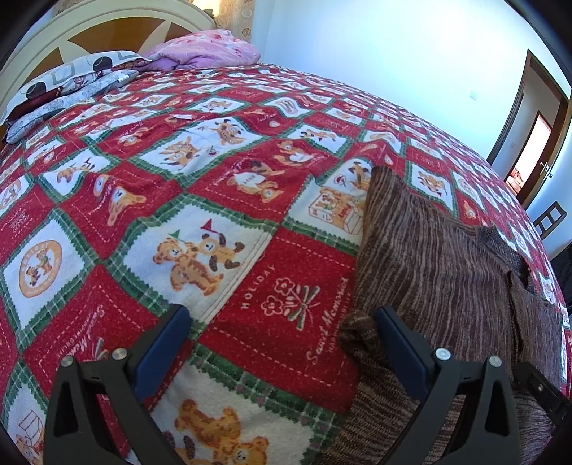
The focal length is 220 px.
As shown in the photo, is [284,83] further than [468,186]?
Yes

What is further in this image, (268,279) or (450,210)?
(450,210)

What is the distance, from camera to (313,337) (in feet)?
0.342

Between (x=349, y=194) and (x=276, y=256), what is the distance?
102mm

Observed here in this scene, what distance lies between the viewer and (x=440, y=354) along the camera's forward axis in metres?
0.058

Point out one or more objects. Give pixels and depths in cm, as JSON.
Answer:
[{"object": "brown striped knit garment", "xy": [442, 265], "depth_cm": 14.5}]

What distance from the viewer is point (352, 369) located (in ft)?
0.307

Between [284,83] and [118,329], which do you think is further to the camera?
[284,83]

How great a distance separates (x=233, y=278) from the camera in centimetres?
12.2

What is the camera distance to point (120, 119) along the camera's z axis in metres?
0.246

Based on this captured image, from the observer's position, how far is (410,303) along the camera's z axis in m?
0.117

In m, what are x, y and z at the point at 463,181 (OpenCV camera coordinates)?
(0.364, -0.107, 0.332)

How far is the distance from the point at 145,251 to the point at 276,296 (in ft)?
0.283

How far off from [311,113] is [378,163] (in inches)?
7.44

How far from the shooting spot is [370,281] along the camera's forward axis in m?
0.125

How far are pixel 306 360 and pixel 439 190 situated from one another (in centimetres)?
29.6

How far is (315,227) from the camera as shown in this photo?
0.162 meters

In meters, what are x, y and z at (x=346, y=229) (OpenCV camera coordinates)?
(0.047, -0.002, 0.166)
